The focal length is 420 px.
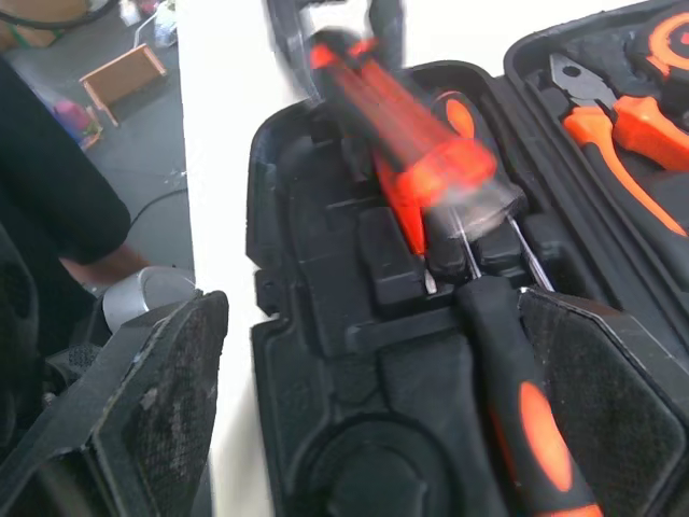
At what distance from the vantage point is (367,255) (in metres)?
0.20

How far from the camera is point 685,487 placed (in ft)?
0.18

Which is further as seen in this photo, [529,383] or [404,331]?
[404,331]

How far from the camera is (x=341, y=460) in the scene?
0.16 metres

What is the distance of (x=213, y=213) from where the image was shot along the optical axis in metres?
0.27

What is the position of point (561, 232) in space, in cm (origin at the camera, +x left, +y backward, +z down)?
(-9.8, -18.7, -1.3)

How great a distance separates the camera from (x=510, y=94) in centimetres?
22.7

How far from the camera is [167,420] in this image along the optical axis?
6.5cm

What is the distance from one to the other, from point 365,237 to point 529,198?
0.267 ft

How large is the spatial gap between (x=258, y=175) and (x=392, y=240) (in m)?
0.09

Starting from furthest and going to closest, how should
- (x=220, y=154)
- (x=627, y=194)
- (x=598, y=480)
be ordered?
(x=220, y=154) > (x=627, y=194) > (x=598, y=480)

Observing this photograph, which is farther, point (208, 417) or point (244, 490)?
point (244, 490)

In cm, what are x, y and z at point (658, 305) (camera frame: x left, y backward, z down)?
(-12.1, -15.9, 1.7)

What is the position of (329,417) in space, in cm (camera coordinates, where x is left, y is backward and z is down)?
(0.6, -16.7, 6.2)

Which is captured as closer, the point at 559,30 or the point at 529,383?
the point at 529,383

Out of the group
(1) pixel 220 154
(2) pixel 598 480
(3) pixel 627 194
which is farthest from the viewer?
(1) pixel 220 154

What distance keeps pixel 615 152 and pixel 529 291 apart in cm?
16.3

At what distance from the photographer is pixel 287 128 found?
0.26m

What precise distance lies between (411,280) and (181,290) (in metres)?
0.29

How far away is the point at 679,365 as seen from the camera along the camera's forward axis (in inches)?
2.43

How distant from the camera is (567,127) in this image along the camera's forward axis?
0.21 meters

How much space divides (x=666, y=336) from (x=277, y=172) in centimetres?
19.7

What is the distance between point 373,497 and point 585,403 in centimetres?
10.2
